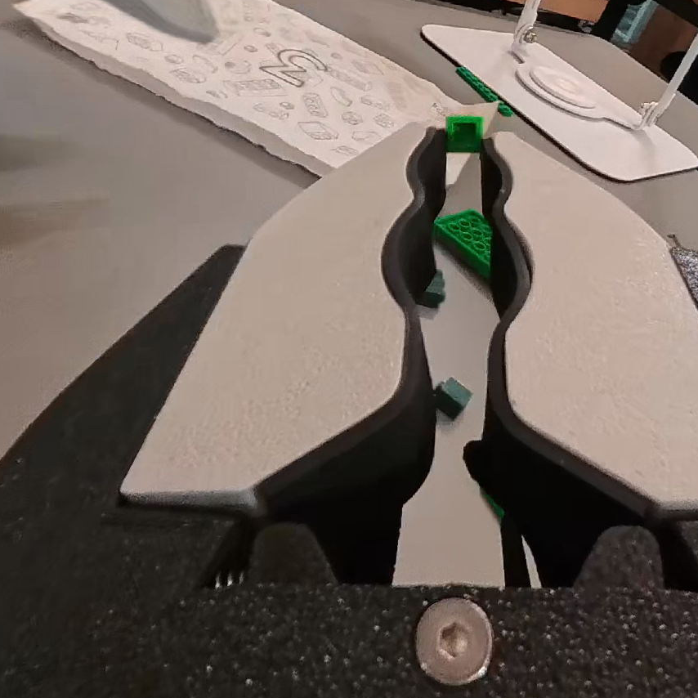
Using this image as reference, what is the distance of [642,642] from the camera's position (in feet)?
0.17

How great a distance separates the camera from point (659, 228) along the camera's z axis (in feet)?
1.26

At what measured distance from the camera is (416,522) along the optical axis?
20.3 centimetres

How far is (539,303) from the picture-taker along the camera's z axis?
0.272 ft

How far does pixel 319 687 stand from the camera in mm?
55

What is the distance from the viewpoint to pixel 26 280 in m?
0.22

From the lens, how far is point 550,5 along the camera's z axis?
65.3 centimetres

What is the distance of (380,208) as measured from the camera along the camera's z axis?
100mm

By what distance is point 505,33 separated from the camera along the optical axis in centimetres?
56.6
